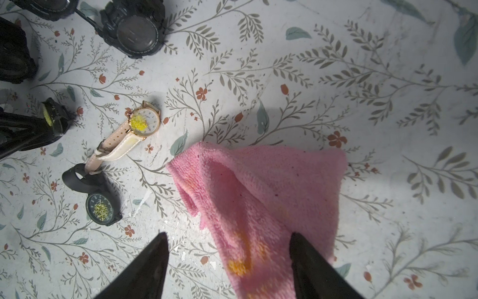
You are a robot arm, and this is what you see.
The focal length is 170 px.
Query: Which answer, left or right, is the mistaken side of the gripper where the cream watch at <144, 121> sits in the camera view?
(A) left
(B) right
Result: B
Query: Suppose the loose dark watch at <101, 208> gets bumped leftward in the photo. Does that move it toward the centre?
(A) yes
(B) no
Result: B
